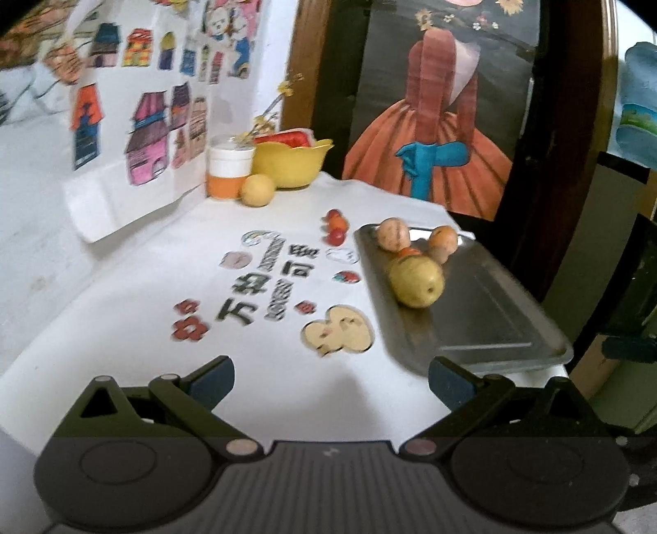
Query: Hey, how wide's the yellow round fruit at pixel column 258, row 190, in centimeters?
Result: 5.7 centimeters
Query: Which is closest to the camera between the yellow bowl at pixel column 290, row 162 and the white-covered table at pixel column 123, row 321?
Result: the white-covered table
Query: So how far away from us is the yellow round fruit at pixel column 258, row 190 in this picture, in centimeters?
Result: 47.3 centimeters
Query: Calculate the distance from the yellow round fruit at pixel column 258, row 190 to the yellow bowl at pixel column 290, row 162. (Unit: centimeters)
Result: 10.9 centimeters
